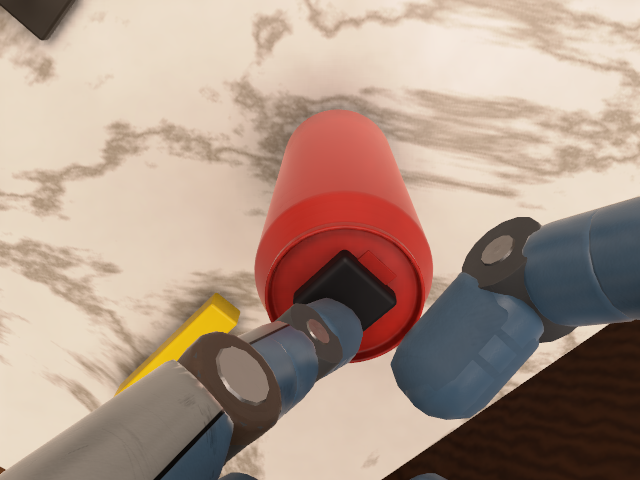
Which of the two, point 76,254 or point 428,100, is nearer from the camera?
point 428,100

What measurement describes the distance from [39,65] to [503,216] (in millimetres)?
305

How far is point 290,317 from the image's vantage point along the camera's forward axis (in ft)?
0.438

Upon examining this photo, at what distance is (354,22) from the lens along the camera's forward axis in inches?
11.72

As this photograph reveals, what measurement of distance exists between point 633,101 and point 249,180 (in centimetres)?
24.0

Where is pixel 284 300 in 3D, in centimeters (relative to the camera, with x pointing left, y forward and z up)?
(1.2, 18.1, -2.1)

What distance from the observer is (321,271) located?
0.173 metres

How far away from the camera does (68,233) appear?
0.357 m

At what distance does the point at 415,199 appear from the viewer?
0.341 metres

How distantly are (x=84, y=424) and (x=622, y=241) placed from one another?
0.088m

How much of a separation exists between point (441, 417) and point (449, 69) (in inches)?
9.76

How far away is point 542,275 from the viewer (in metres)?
0.097

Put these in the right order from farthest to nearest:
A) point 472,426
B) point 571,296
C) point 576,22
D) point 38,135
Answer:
point 472,426, point 38,135, point 576,22, point 571,296

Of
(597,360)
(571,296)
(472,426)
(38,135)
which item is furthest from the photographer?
(472,426)

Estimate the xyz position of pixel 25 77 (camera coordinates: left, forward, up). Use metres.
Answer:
(0.178, 0.314, 0.098)

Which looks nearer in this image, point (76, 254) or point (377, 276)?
point (377, 276)

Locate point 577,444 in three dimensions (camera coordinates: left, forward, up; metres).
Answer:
(-0.474, 0.957, -0.376)

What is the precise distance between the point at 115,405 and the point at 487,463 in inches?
45.55

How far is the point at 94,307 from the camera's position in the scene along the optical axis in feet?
1.251

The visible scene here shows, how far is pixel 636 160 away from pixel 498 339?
0.941ft

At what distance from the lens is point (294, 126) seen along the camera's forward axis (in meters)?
0.323

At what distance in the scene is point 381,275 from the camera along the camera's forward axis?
0.573 ft

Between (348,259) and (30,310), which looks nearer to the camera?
(348,259)
